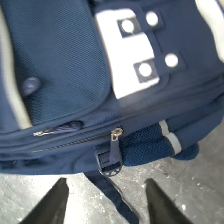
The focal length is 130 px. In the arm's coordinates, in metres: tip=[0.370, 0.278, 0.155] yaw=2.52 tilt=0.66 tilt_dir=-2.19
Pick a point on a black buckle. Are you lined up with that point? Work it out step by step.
Black buckle: pixel (111, 166)
Going straight down, the gripper lands at: (110, 165)
Offset right in the image ≈ 0.001 m
Offset up in the image ≈ -0.002 m
Image right, in the arm's axes = (cos(yaw), sin(yaw)) = (cos(2.52), sin(2.52)) = (-0.813, 0.582)
Image up, in the arm's axes = (-sin(yaw), cos(yaw)) = (-0.582, -0.813)
Move = offset right * image right + offset up * image up = 0.001 * (-0.813, 0.582) + (-0.002) * (-0.582, -0.813) = (0.000, 0.002) m
New position = tip + move = (0.370, 0.278) + (0.000, 0.002) = (0.370, 0.280) m
Length of the move = sqrt(0.000^2 + 0.002^2) = 0.002 m
Lined up (within 0.02 m)? 0.002 < 0.02, so yes
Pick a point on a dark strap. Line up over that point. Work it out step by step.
Dark strap: pixel (110, 191)
Going straight down, the gripper lands at: (110, 165)
Offset right in the image ≈ 0.000 m
Offset up in the image ≈ -0.055 m
Image right, in the arm's axes = (cos(yaw), sin(yaw)) = (cos(2.52), sin(2.52)) = (-0.813, 0.582)
Image up, in the arm's axes = (-sin(yaw), cos(yaw)) = (-0.582, -0.813)
Move = offset right * image right + offset up * image up = 0.000 * (-0.813, 0.582) + (-0.055) * (-0.582, -0.813) = (0.032, 0.045) m
New position = tip + move = (0.370, 0.278) + (0.032, 0.045) = (0.402, 0.323) m
Length of the move = sqrt(0.032^2 + 0.045^2) = 0.055 m
Already lined up (within 0.02 m)? 0.055 >= 0.02, so no
